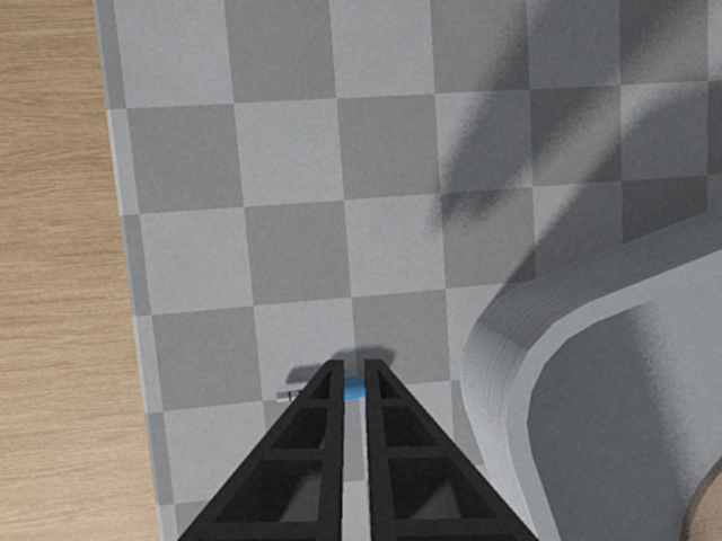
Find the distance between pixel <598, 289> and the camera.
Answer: Approx. 14.2 centimetres
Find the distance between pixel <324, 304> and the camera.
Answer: Approx. 16.9 centimetres
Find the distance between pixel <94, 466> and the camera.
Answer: Approx. 95.7 centimetres
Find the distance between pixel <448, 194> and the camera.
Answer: Approx. 16.9 centimetres
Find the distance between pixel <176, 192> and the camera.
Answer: Approx. 15.9 centimetres
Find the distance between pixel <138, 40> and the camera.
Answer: Approx. 15.4 centimetres
